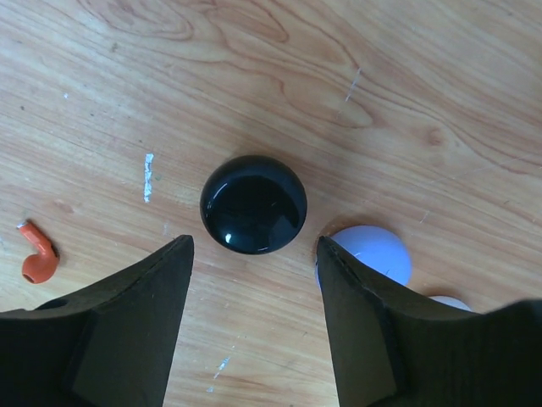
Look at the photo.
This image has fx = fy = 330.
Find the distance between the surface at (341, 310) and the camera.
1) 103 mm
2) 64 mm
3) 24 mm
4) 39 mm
1) 103 mm

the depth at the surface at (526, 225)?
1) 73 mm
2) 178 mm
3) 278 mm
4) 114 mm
2) 178 mm

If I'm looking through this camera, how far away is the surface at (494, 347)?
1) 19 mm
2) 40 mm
2) 40 mm

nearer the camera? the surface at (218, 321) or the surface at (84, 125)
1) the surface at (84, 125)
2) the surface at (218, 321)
1) the surface at (84, 125)

